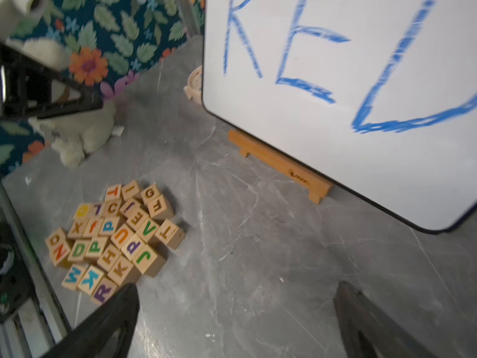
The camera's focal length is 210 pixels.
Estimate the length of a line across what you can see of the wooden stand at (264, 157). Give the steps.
Real size ≈ 18.9 cm
Edge pixels: (228, 135), (327, 195)
Size in the image = sqrt((327 - 228)^2 + (195 - 135)^2) = 116 px
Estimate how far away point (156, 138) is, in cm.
50.1
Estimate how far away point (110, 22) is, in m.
0.59
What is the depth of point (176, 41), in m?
0.75
